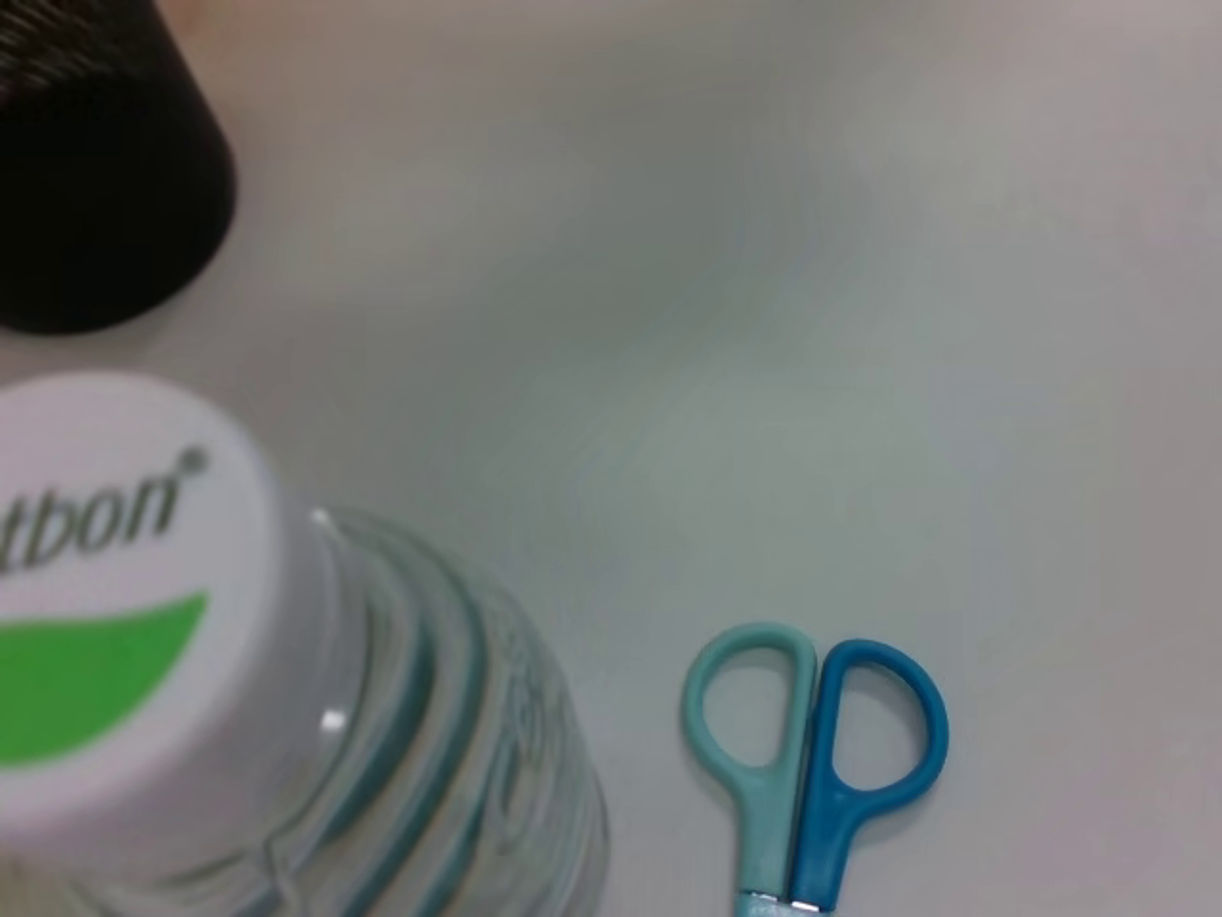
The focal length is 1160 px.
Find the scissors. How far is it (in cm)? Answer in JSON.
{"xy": [799, 822], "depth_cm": 23.3}
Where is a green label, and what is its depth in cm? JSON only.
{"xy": [79, 677], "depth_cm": 7.4}
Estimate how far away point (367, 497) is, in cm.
27.3
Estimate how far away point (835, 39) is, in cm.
32.2
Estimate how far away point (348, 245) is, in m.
0.303
